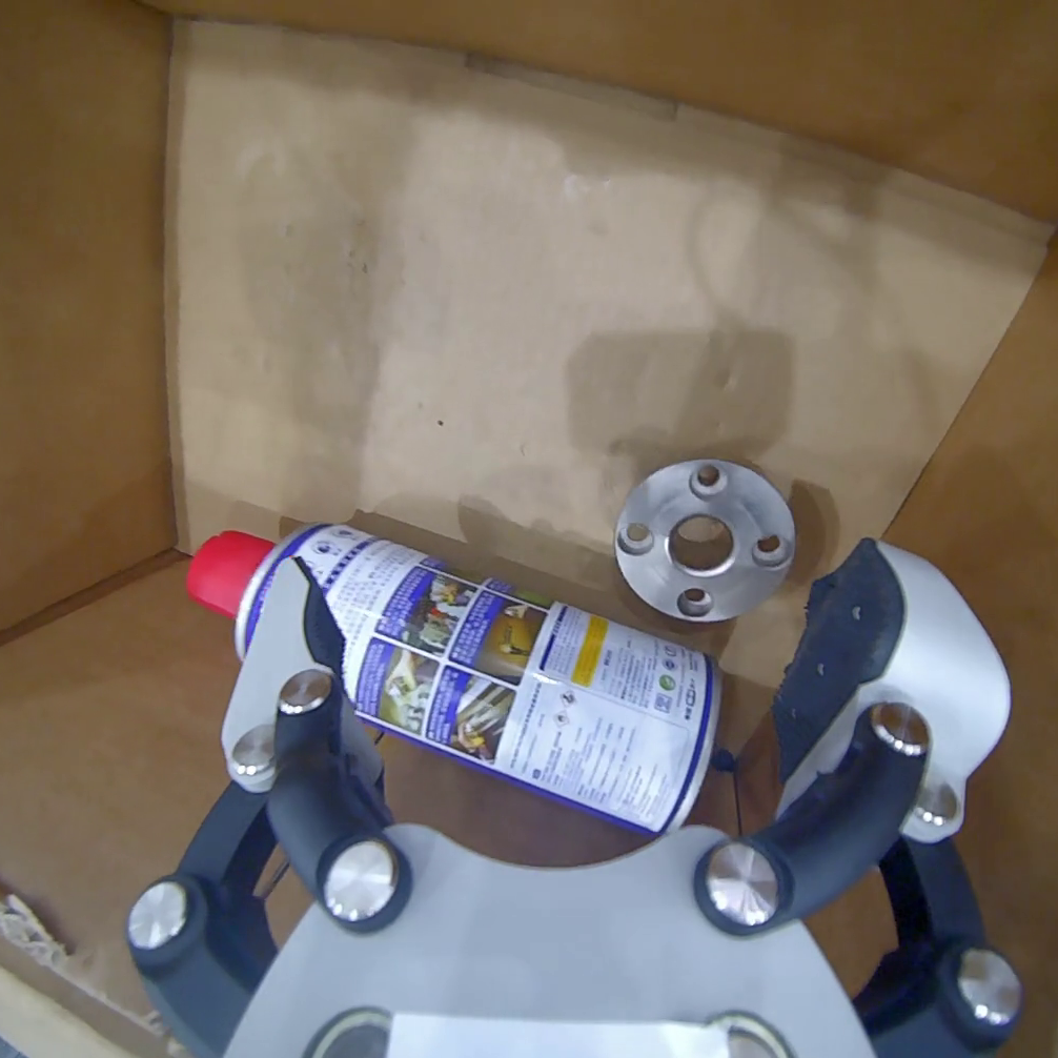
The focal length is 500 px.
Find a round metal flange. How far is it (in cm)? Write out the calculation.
Location: (720, 576)
Opposite edges: (619, 519), (791, 561)
Apparent size = √((791 − 619)² + (561 − 519)²) = 177 px
True size ≈ 5.6 cm
Distance from the camera = focal length × true size ÷ apparent size = 500 × 5.6 ÷ 177 = 15.8 cm
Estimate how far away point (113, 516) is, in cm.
20.1
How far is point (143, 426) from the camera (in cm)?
20.0
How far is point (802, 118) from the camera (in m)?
0.120
